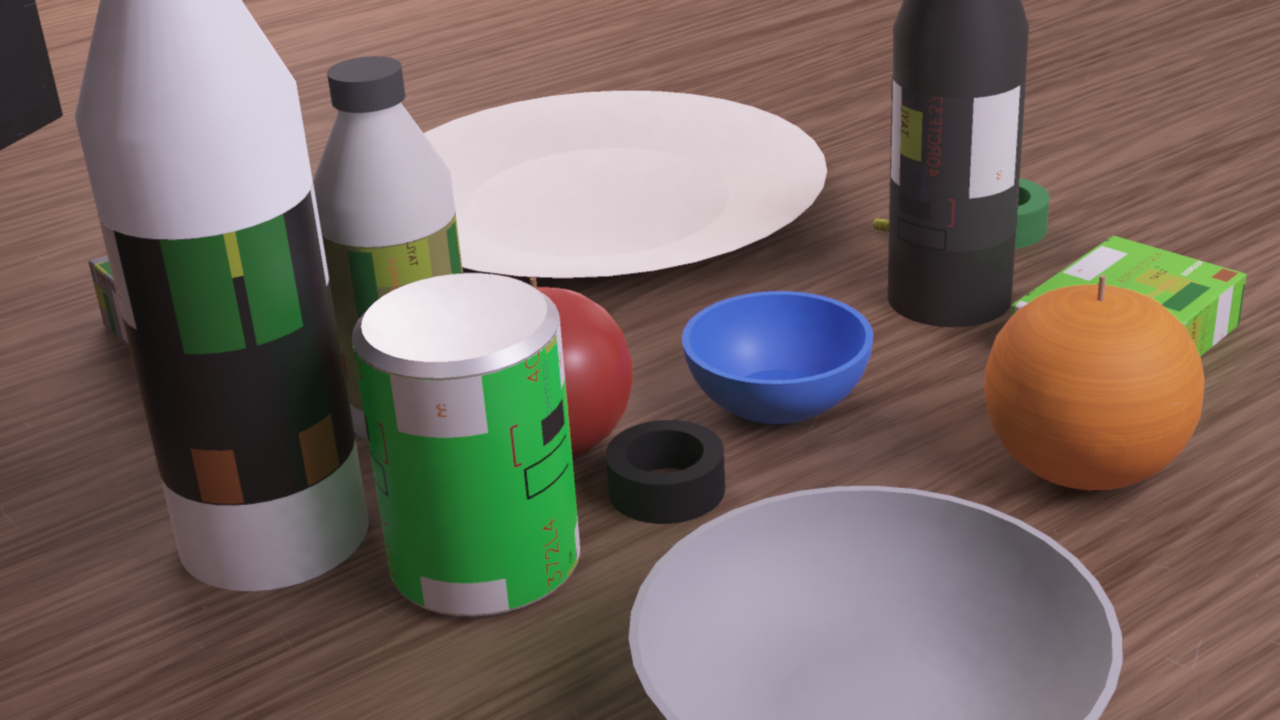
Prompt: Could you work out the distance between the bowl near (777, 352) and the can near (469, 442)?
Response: 8.8 inches

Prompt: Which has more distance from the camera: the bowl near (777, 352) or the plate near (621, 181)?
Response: The plate

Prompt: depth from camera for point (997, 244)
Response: 30.4 inches

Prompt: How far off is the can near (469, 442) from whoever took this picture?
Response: 22.6 inches

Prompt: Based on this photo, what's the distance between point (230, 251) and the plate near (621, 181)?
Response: 16.0 inches

